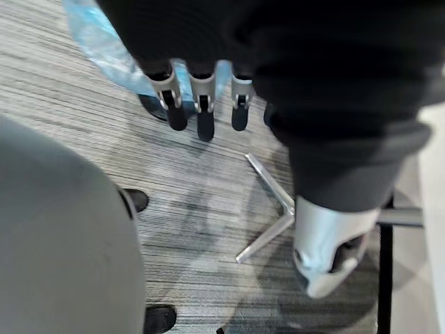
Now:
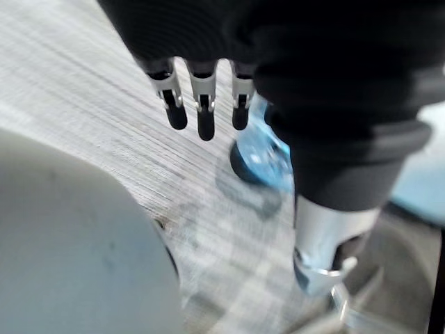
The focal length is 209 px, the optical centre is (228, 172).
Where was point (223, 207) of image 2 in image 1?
[137, 149]
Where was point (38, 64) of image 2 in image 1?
out of view
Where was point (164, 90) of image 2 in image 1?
on the gripper
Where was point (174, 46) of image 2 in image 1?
on the gripper
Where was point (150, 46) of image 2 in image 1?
on the gripper
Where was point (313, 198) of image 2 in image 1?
on the gripper
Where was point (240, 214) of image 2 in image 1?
[160, 152]
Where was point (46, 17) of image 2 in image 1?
out of view
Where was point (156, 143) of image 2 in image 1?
[28, 102]
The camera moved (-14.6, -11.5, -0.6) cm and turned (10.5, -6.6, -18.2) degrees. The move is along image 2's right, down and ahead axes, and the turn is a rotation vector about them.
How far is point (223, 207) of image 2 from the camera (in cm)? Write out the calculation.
Match in image 1: (137, 149)
Lens distortion: small
Corrected for the turn = (137, 149) rotated by (-10.5, 6.6, 18.2) degrees = (170, 165)
Disparity in x = 170 - 223 = -53 px
Pixels from centre = 170 - 228 = -58 px
Depth = (focal length · move right - pixels from centre · move ahead) / disparity = (209 · (-14.6) - (-58) · (-0.6)) / (-53) = (-3051.4 - 34.8) / (-53) = -3086.2 / (-53) = 58.2 cm
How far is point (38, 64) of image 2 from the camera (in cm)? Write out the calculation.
Match in image 1: out of view, so can't triangulate
Depth by eye ≈ 50.7 cm
